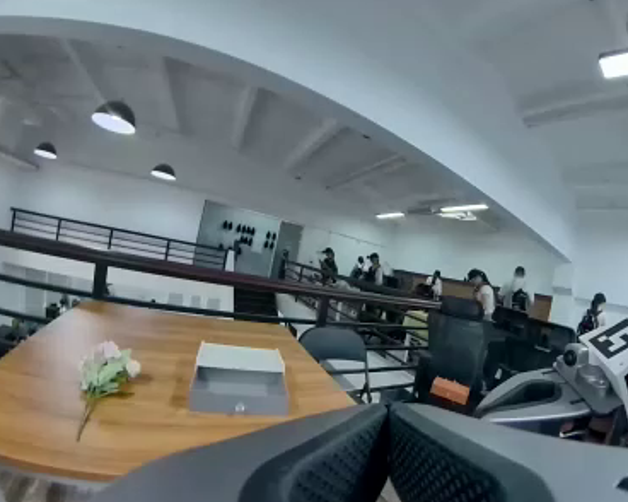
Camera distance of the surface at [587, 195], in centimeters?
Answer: Its depth is about 321.7 centimeters.
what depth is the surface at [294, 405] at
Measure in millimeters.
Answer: The surface at [294, 405] sits about 696 millimeters away.
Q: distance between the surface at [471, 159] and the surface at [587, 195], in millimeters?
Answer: roughly 3772 millimeters
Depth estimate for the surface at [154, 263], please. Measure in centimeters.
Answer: About 139.0 centimeters from the camera.
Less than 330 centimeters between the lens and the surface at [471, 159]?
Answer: yes
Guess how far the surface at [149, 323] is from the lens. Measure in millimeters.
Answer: Roughly 1091 millimeters.
